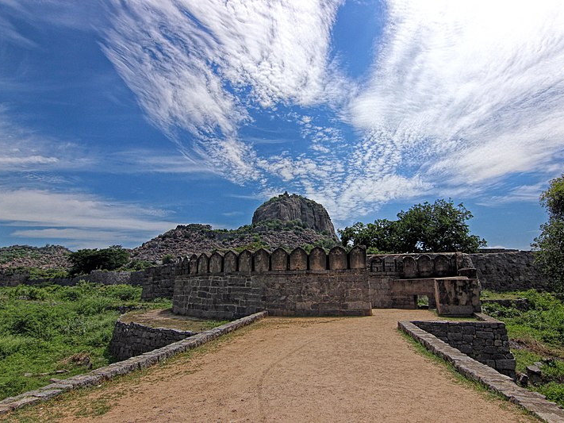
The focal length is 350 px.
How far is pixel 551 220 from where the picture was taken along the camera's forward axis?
16111 millimetres

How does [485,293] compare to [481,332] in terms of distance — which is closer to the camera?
[481,332]

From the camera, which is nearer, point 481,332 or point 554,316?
point 481,332

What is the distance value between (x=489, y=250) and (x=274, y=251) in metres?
20.6

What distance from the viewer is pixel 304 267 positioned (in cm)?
1121

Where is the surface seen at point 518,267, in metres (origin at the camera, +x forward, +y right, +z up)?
(19.51, 13.38, -3.16)

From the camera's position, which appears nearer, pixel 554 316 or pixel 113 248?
pixel 554 316

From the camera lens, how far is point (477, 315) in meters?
9.76

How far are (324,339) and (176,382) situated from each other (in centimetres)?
342

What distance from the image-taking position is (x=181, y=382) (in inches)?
195

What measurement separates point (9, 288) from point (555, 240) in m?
43.2

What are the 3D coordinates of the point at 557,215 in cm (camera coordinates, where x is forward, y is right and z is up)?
(1674, 1343, -21)

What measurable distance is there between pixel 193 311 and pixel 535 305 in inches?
600

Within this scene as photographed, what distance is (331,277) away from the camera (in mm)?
10955

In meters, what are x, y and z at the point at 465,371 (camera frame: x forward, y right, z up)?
(4.83, 2.56, -2.24)

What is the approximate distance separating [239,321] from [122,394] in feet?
16.3

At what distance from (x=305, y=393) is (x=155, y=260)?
59690mm

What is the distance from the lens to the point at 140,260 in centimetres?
5964

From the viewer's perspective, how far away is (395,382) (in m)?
4.59

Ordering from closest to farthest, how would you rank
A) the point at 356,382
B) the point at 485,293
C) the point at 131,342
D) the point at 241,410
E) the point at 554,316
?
1. the point at 241,410
2. the point at 356,382
3. the point at 131,342
4. the point at 554,316
5. the point at 485,293

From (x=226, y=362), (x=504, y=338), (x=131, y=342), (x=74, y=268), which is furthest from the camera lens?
(x=74, y=268)

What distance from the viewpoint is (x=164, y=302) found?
64.8 feet

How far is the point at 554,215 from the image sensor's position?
16.9m
